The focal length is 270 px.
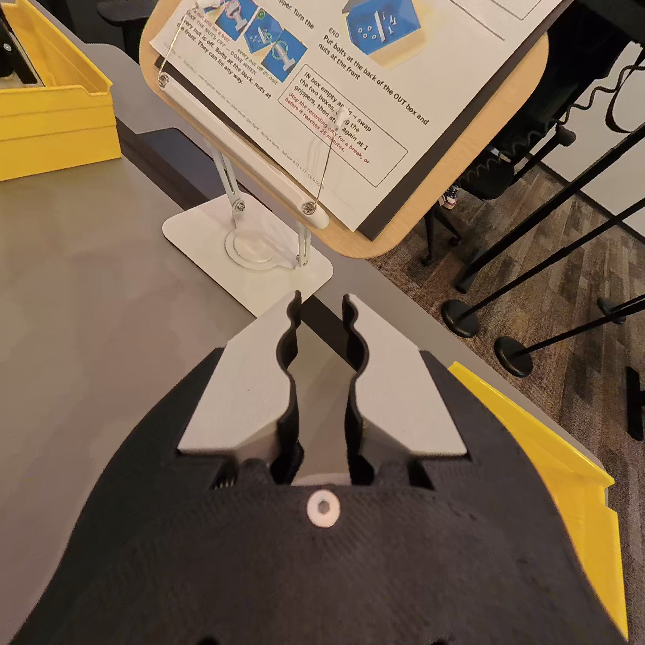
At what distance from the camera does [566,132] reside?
1.18 meters

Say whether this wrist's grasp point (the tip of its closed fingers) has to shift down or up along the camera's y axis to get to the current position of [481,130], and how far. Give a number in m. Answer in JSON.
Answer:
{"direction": "up", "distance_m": 0.143}

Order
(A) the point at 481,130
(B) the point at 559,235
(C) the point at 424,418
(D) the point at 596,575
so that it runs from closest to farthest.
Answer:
1. (C) the point at 424,418
2. (A) the point at 481,130
3. (D) the point at 596,575
4. (B) the point at 559,235

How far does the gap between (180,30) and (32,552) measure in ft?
1.57

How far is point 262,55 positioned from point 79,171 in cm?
32.7

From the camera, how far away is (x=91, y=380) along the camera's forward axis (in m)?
0.28

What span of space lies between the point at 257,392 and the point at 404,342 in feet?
0.18

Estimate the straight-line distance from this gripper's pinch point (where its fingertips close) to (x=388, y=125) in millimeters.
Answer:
186

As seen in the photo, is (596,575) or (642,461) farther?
(642,461)

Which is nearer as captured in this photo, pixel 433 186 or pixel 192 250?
pixel 433 186

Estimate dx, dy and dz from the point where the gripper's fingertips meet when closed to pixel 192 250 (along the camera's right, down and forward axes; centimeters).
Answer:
(-18.4, -8.8, 23.0)

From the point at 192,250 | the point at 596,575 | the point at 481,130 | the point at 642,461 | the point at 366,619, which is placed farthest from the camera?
the point at 642,461

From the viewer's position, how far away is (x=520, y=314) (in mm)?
1792

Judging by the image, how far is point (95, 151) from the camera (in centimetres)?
39.2

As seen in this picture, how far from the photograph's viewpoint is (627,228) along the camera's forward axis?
10.413 ft

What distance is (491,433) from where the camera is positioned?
0.07 metres

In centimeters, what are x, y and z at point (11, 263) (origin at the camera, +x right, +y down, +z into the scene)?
(-35.0, -6.7, 30.5)

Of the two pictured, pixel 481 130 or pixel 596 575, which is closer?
pixel 481 130

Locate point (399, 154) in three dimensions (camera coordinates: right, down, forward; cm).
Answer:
(6.7, -14.6, 23.5)

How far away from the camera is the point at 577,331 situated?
4.165 feet

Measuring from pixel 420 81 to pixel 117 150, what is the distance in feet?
1.44

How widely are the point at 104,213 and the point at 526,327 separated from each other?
2134mm

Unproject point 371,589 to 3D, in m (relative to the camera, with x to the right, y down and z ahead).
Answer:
(0.007, 0.040, 0.041)

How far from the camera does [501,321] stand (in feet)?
5.55

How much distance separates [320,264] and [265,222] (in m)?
0.12

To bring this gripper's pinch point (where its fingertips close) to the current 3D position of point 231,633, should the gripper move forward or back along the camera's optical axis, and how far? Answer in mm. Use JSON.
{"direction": "back", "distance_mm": 116}

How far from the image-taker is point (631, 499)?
1.35 m
